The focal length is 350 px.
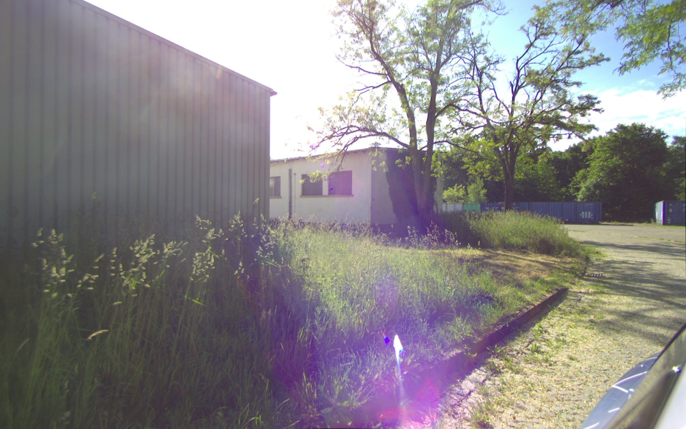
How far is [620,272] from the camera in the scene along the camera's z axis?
9365 mm

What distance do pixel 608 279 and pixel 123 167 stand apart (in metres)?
10.9

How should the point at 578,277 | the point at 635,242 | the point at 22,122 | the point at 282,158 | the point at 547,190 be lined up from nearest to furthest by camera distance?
the point at 22,122, the point at 578,277, the point at 635,242, the point at 282,158, the point at 547,190

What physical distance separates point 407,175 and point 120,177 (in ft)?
57.4

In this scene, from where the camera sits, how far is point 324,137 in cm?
1642

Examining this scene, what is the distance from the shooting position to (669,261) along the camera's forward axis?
442 inches

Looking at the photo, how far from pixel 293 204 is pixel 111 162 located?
54.3ft

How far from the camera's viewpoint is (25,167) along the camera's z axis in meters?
5.57

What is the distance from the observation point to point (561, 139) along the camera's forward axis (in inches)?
1046

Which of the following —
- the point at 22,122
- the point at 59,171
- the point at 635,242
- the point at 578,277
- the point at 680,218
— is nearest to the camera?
the point at 22,122

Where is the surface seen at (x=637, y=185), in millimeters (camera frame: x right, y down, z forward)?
(44156, -3621, 52372)

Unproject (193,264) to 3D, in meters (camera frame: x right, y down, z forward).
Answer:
(-1.97, 0.70, 4.82)

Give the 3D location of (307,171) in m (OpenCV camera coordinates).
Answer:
(-1.95, -2.37, 22.17)

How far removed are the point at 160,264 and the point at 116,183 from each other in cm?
342

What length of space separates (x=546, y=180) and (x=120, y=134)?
7285cm

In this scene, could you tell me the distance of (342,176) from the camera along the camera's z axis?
812 inches

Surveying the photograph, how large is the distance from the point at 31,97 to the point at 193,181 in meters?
2.94

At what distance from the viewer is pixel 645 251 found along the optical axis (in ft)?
46.0

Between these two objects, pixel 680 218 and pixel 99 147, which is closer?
pixel 99 147

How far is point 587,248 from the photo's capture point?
1491 centimetres

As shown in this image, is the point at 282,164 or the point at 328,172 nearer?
the point at 328,172

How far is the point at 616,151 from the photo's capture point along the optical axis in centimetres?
5233

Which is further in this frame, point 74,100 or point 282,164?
point 282,164
